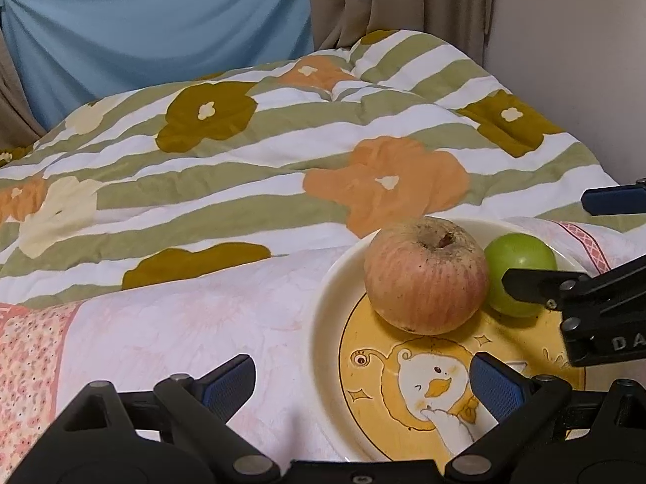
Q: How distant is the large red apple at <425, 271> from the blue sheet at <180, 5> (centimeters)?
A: around 134.2 cm
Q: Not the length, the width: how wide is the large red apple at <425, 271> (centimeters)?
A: around 6.9 cm
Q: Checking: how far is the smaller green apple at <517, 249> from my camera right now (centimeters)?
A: around 21.6 cm
